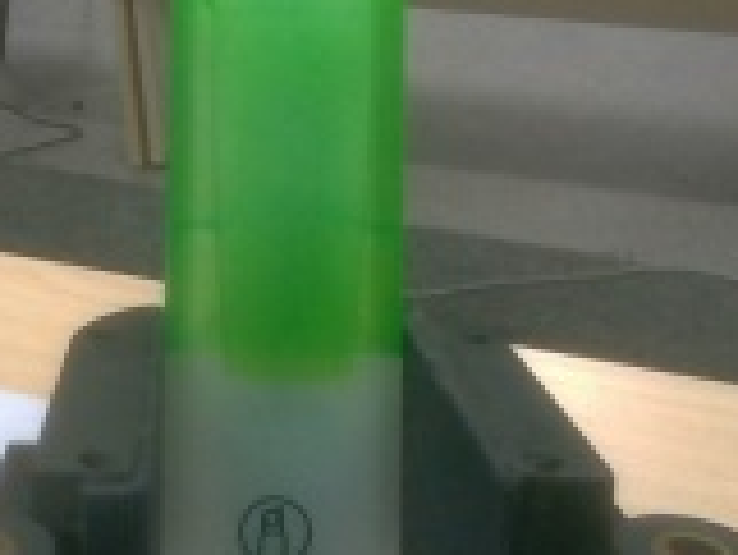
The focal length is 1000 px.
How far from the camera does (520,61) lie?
2.257 m

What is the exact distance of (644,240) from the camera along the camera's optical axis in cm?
171.2

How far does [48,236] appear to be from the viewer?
1.641 m

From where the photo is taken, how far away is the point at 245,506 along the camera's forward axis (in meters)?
0.083

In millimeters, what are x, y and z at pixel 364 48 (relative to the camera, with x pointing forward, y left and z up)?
(84, 1, 19)

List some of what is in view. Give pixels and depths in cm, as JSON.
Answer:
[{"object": "highlighter", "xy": [286, 341], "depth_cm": 8.2}]

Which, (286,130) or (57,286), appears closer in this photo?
(286,130)

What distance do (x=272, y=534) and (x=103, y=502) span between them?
0.022 meters

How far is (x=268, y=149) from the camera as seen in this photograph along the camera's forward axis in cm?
8.3

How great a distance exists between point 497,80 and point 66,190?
0.945 meters

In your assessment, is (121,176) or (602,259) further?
(121,176)

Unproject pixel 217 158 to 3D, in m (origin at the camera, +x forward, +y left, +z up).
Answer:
(0.082, 0.013, 0.010)

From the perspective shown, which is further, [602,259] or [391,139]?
[602,259]

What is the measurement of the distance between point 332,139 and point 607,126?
2018 millimetres

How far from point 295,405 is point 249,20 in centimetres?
3.2

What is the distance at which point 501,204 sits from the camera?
5.845ft

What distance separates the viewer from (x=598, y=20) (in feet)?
5.105

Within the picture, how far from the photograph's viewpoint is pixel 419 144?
6.370ft
